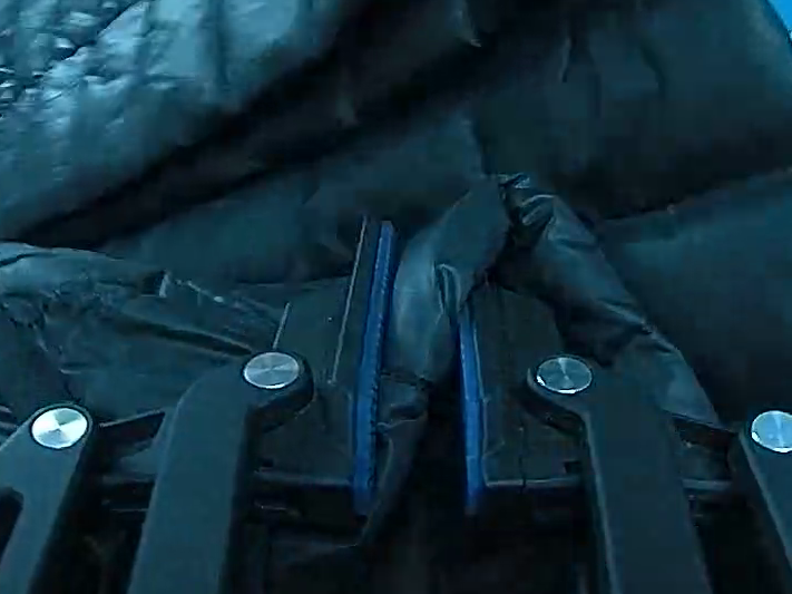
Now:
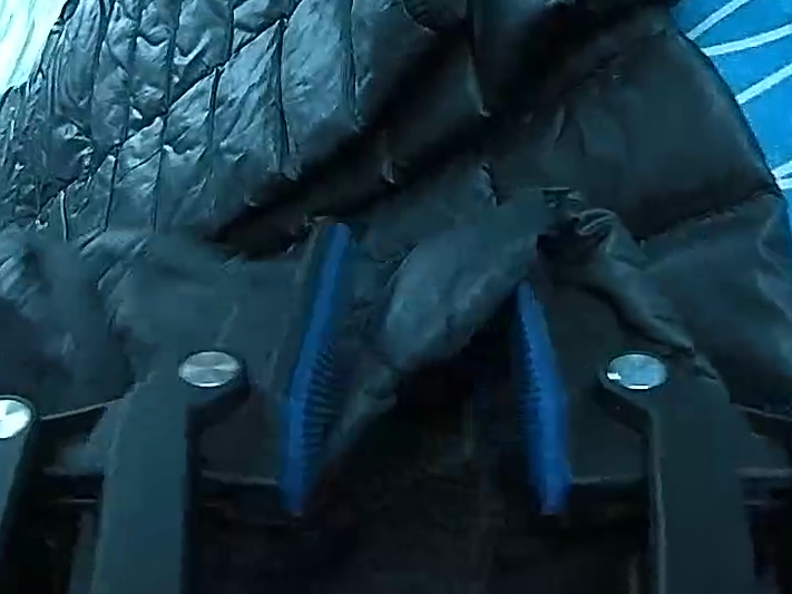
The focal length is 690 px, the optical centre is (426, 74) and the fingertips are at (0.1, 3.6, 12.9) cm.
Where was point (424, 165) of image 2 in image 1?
[393, 104]
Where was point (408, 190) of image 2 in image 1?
[372, 133]
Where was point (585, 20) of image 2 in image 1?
out of view
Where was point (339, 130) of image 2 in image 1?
[290, 55]
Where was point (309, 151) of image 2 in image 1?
[250, 79]
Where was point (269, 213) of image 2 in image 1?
[200, 152]
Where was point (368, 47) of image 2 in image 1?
out of view
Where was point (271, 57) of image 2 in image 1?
out of view
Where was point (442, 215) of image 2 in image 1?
[413, 168]
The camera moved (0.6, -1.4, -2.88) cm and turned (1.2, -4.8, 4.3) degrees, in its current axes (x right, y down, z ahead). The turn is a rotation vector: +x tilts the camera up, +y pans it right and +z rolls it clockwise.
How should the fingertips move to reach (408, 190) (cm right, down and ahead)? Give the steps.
Match in image 1: (372, 133)
Lens distortion: small
Without the rotation = (372, 133) rotated by (-1.2, 4.8, -4.3) degrees = (435, 149)
Parallax in y = 149 - 190 = -41 px
Pixels from centre = 149 - 74 = 75 px
Depth = (focal length * move down - pixels from centre * move ahead) / parallax = (690 * (-1.4) - 75 * (-2.88)) / (-41) = (-966 - (-216)) / (-41) = -750 / (-41) = 18.3 cm
Right of the camera = (x - centre x) * depth / focal length = (408 - 426) * 18.3 / 690 = -0.5 cm
Down from the camera = (y - centre y) * depth / focal length = (190 - 74) * 18.3 / 690 = 3.1 cm
From the fingertips = (right, down, depth) - fingertips = (-0.5, 3.1, 18.3) - (0.1, 3.6, 12.9) = (-0.6, -0.5, 5.4) cm
Between the fingers? no
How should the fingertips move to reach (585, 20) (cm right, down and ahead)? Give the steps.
Match in image 1: out of view, so can't triangulate
Estimated depth: about 13.6 cm
Right of the camera = (x - centre x) * depth / focal length = (585 - 426) * 13.6 / 690 = 3.1 cm
Down from the camera = (y - centre y) * depth / focal length = (20 - 74) * 13.6 / 690 = -1.1 cm
From the fingertips = (right, down, depth) - fingertips = (3.1, -1.1, 13.6) - (0.1, 3.6, 12.9) = (3.0, -4.7, 0.7) cm
Between the fingers? no
